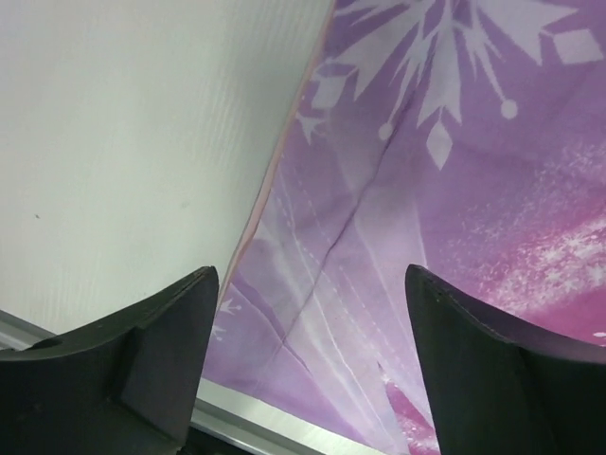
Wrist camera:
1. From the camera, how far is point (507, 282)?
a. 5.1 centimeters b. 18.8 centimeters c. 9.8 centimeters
b. 18.8 centimeters
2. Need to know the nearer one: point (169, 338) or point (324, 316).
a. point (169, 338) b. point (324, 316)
a. point (169, 338)
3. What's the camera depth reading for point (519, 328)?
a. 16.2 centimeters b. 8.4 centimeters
b. 8.4 centimeters
